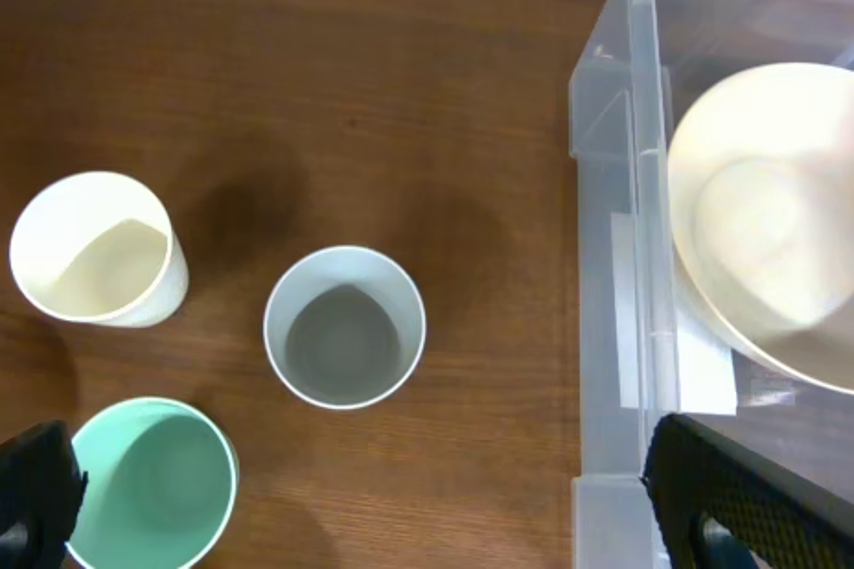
Guess how far the green cup at pixel (157, 457) is from the lens. Report lengths in cm. Approximately 33.4 centimeters.
How far should the hand move laterally to line up with the green cup at pixel (157, 457), in cm? From here, 11.9 centimeters left.
